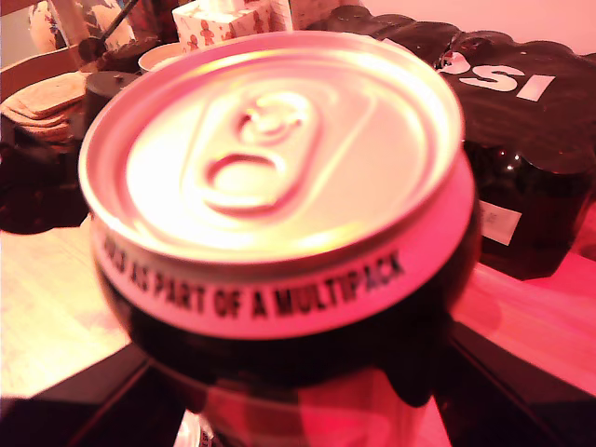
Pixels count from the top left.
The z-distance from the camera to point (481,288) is 0.395 m.
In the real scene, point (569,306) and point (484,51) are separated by 0.292 m, point to point.
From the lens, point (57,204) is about 0.307 m away.
